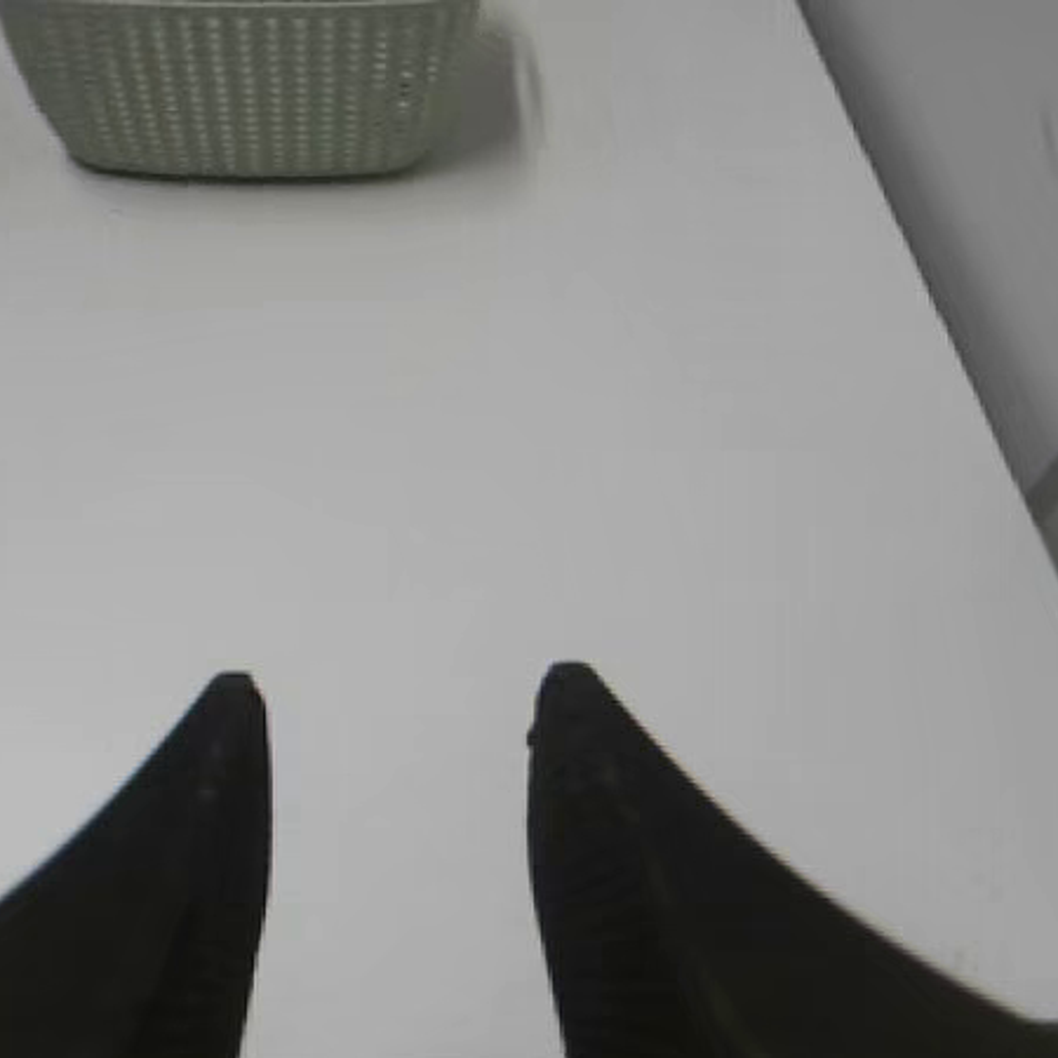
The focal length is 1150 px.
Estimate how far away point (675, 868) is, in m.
0.08
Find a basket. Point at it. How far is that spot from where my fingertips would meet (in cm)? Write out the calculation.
Where the fingertips would meet: pixel (407, 762), depth ≈ 12.1 cm
Basket: pixel (165, 88), depth ≈ 46.3 cm
Ahead = object depth - fingertip depth = 46.3 - 12.1 = 34.2 cm
Right of the fingertips ≈ -10.0 cm
Down from the fingertips ≈ -19.8 cm
Distance = √(ahead² + right² + down²) = √(34.2² + (-10.0)² + (-19.8)²) = 40.8 cm
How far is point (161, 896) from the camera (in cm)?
7.8
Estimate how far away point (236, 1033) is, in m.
0.10
